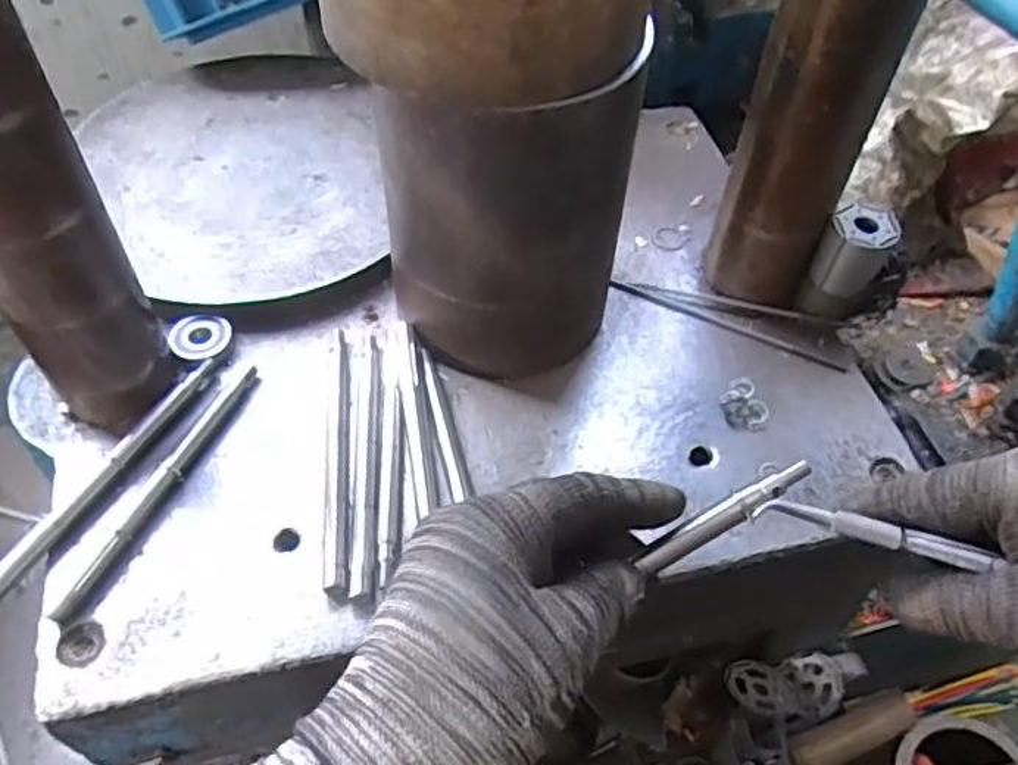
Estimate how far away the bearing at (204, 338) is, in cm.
48.3
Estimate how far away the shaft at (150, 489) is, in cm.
43.3
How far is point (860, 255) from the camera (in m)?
0.471
